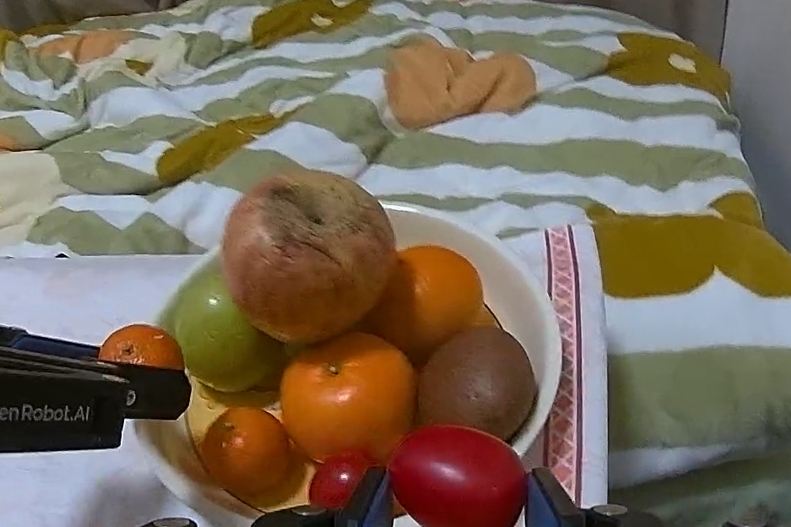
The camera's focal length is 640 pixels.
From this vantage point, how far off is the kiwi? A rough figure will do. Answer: roughly 244 millimeters
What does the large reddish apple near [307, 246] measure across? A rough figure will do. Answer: roughly 69 millimeters
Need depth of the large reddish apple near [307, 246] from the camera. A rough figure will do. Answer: roughly 226 millimeters
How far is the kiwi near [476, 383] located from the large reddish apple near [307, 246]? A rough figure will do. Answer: roughly 82 millimeters
